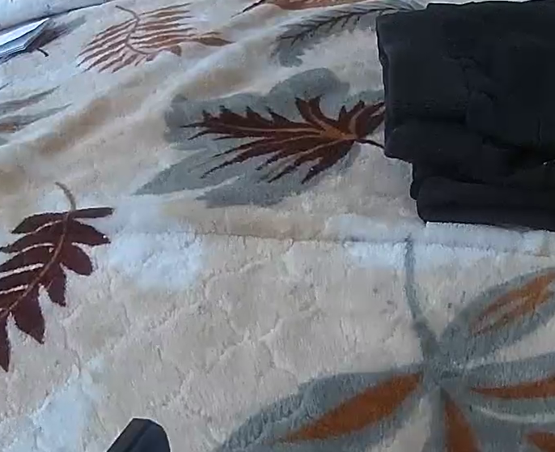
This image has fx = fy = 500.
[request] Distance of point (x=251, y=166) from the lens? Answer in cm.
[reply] It's roughly 26 cm from the lens.
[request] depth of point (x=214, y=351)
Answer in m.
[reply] The camera is 0.18 m from point (x=214, y=351).
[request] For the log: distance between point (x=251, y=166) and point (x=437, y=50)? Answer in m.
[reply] Somewhere around 0.12 m.
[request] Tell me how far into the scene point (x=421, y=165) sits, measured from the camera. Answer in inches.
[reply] The camera is 9 in from point (x=421, y=165).
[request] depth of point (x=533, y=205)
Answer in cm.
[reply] 20 cm.
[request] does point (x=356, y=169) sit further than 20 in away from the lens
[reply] No
